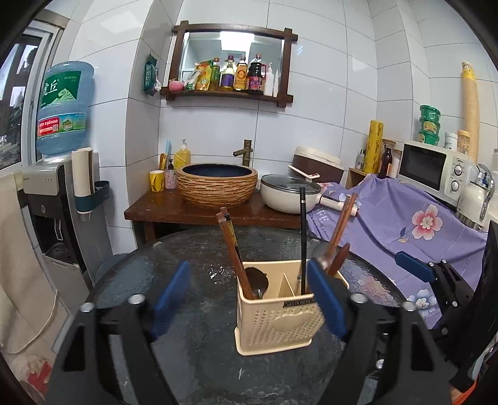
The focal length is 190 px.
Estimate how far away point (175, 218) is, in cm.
72.8
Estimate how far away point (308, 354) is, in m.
0.250
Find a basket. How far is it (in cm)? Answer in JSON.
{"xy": [282, 321], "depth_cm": 21.5}
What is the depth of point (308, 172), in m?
0.953
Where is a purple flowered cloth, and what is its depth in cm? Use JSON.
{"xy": [400, 217], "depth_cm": 70.2}
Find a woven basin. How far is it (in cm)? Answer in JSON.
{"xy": [206, 184], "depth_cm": 72.6}
